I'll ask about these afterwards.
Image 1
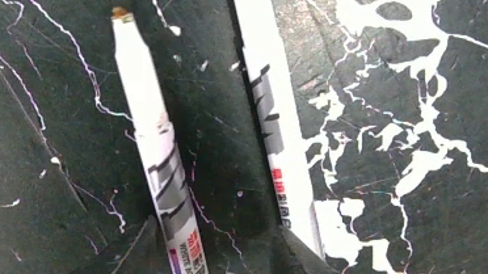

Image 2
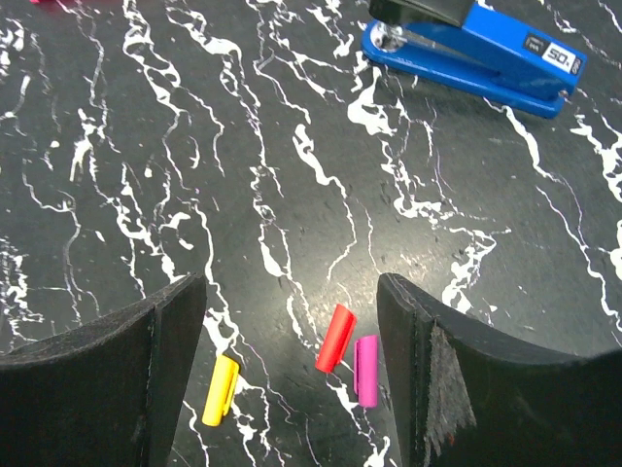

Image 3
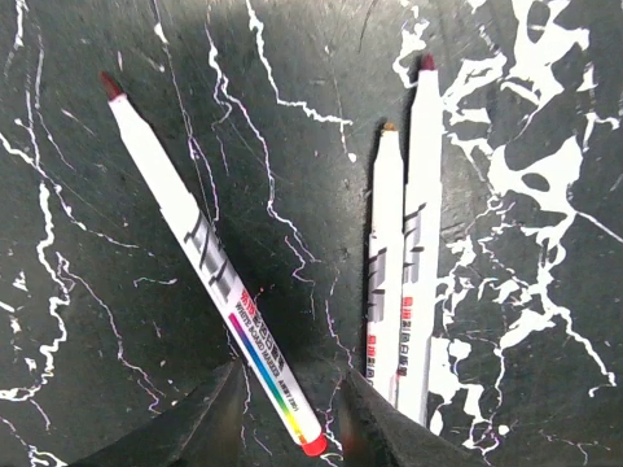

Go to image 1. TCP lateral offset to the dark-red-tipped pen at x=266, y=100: 14mm to the right
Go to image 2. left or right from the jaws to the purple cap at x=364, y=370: right
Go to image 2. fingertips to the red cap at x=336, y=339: 102mm
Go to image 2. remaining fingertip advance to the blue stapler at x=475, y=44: 166mm
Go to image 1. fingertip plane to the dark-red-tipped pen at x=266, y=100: 14mm
